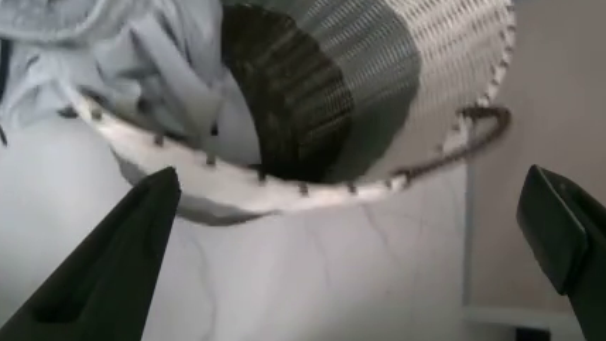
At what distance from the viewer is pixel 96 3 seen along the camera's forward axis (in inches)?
12.74

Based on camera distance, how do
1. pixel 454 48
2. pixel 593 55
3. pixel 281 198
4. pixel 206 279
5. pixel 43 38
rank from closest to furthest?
1. pixel 43 38
2. pixel 281 198
3. pixel 454 48
4. pixel 206 279
5. pixel 593 55

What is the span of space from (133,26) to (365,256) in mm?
749

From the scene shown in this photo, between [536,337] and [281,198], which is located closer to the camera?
[281,198]

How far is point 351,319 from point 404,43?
21.70 inches

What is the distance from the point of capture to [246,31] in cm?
81.8

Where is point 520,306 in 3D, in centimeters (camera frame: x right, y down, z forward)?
(48.3, 30.1, 98.4)

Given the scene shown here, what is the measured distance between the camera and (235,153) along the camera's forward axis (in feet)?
2.832

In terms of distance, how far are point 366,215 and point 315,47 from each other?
0.379 m

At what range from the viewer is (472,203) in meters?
1.141

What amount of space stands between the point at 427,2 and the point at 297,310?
58.4cm

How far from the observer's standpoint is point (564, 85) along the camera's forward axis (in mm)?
1030

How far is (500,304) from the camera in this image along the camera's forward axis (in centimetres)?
102.2

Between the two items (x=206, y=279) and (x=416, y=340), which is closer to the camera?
(x=206, y=279)

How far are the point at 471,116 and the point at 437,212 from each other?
65.1 centimetres

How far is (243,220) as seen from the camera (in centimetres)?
83.2

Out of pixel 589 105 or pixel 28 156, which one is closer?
pixel 28 156

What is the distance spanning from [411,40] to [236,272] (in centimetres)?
49.4

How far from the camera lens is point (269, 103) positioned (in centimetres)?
90.2

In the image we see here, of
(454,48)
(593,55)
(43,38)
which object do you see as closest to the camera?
(43,38)

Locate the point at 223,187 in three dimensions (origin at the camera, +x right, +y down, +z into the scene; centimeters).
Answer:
(-6.6, 1.4, 39.0)

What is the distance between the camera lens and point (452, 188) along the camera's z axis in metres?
1.148

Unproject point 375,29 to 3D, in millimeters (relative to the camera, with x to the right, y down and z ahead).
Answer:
(115, -225, 737)
